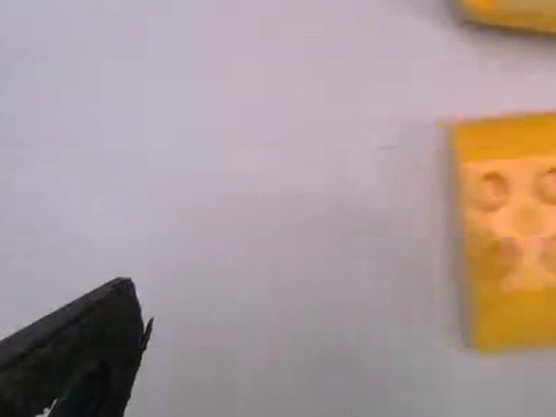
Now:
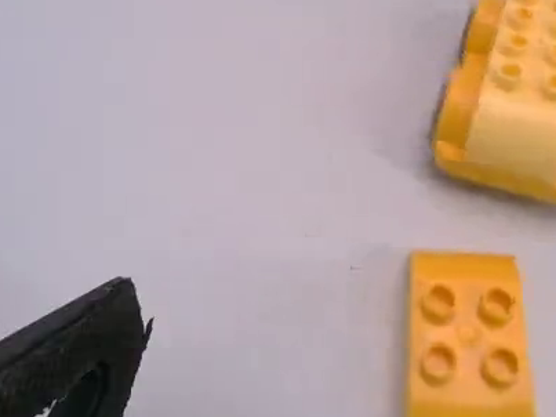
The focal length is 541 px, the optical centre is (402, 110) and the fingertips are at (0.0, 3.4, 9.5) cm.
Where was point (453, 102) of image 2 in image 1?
out of view
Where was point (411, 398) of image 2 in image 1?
[472, 292]
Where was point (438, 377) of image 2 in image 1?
[497, 269]
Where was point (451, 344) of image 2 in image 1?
[508, 233]
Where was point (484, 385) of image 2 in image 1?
[550, 271]
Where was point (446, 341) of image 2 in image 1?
[502, 230]
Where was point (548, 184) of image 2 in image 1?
out of view
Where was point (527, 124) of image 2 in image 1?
out of view
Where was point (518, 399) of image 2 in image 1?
out of view
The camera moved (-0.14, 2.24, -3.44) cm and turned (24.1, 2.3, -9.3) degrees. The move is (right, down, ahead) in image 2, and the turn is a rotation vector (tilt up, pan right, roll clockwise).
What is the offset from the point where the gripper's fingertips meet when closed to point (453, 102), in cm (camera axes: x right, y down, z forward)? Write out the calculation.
Match in image 1: out of view, so can't triangulate
Depth: about 18.6 cm
Right of the camera = (x - centre x) * depth / focal length = (453 - 402) * 18.6 / 541 = 1.8 cm
Down from the camera = (y - centre y) * depth / focal length = (102 - 110) * 18.6 / 541 = -0.3 cm
Offset = (right, down, depth) - fingertips = (1.8, -0.3, 18.6) - (0.0, 3.4, 9.5) = (1.8, -3.7, 9.1) cm
If I closed now, would that point be between the fingertips? no
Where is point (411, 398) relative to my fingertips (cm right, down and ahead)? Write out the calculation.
Match in image 1: (472, 292)
Lens distortion: small
Without the rotation = (472, 292) rotated by (-24.1, -2.3, 9.3) degrees = (406, 618)
Shift in y = 618 - 398 = 220 px
Pixels from centre = 618 - 110 = 508 px
Depth = (focal length * move down - pixels from centre * move ahead) / shift = (541 * 2.24 - 508 * (-3.44)) / 220 = (1211.84 - (-1747.52)) / 220 = 2959.36 / 220 = 13.5 cm
Right of the camera = (x - centre x) * depth / focal length = (411 - 402) * 13.5 / 541 = 0.2 cm
Down from the camera = (y - centre y) * depth / focal length = (398 - 110) * 13.5 / 541 = 7.2 cm
Offset = (right, down, depth) - fingertips = (0.2, 7.2, 13.5) - (0.0, 3.4, 9.5) = (0.2, 3.8, 4.0) cm
If I closed now, would that point be between the fingertips? no
